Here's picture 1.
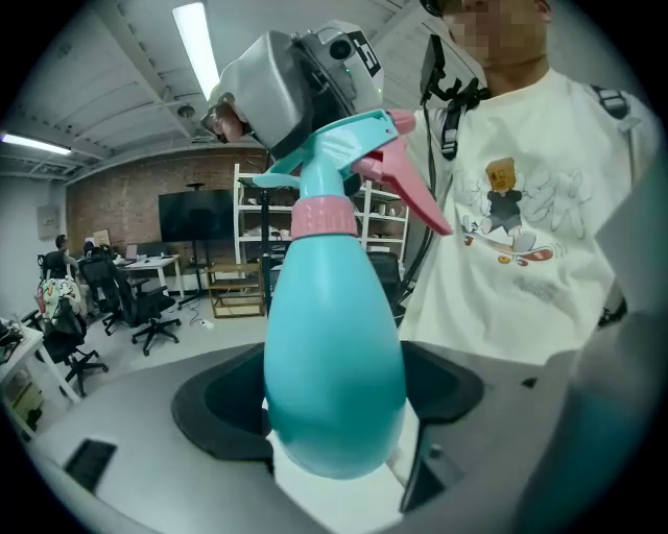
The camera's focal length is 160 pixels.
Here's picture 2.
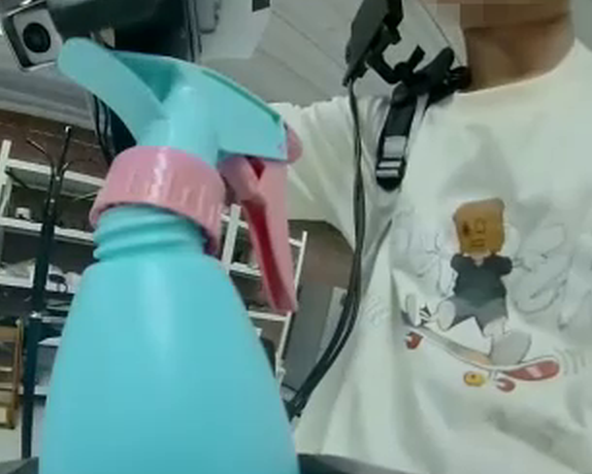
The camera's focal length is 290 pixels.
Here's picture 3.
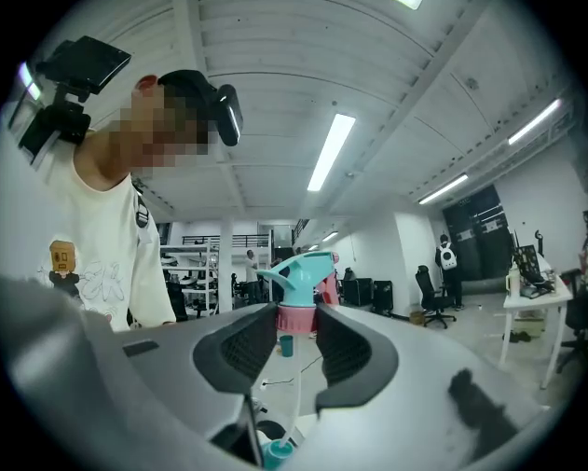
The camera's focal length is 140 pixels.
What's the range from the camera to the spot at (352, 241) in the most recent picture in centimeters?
Looks like 457 cm.

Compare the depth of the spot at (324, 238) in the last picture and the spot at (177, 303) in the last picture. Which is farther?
The spot at (324, 238) in the last picture is further away.

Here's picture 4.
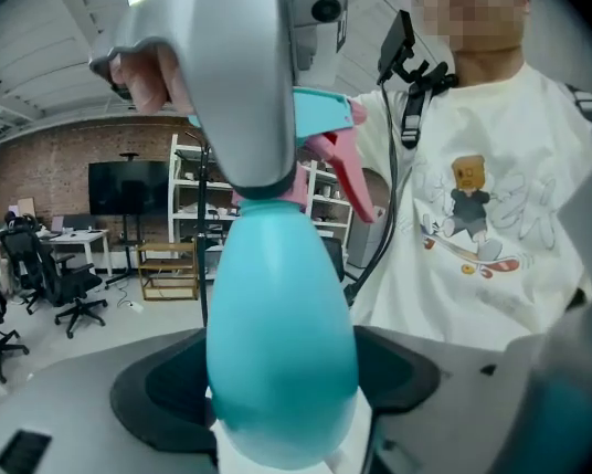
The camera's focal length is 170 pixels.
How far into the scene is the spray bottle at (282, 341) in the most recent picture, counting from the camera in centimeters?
5 cm or so.

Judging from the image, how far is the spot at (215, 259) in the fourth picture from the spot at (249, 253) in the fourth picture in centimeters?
That's roughly 270 cm.

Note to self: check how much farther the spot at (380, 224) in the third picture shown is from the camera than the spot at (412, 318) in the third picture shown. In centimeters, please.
By about 132 cm.

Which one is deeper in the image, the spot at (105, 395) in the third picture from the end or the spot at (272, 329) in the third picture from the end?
Looks like the spot at (272, 329) in the third picture from the end.

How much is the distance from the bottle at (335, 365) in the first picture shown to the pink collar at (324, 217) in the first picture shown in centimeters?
Roughly 6 cm in a straight line.

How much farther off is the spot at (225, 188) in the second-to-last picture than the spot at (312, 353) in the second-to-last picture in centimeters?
73 cm.

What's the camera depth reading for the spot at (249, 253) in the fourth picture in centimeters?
6 cm, roughly.

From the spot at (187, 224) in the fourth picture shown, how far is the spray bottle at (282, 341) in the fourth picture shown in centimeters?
Around 256 cm, point to point.

